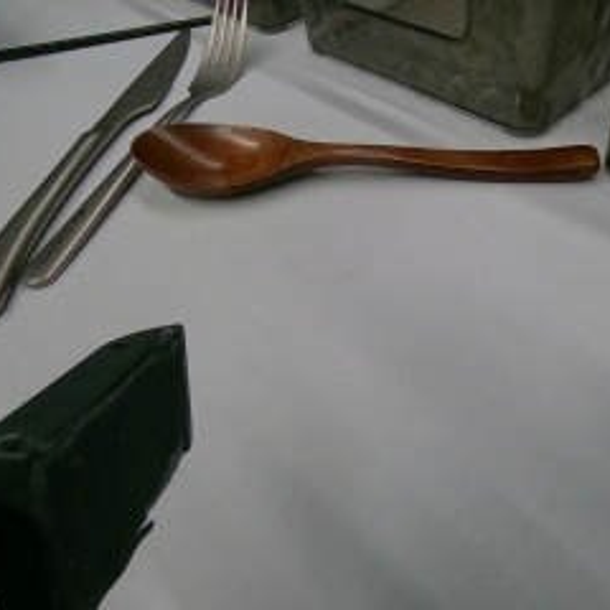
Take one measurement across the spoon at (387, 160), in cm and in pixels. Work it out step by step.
Physical span ≈ 17.6 cm
Endpoints: (138, 160), (598, 160)
Span in pixels = 598 - 138 = 460 px
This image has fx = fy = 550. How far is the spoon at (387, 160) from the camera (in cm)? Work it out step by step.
Depth = focal length * physical span / span in pixels = 550 * 17.6 / 460 = 21.0 cm
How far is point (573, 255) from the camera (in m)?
0.183
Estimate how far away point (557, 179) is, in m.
0.208
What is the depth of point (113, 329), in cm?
18.1
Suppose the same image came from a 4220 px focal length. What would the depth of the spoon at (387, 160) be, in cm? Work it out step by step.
Depth = focal length * physical span / span in pixels = 4220 * 17.6 / 460 = 161.5 cm
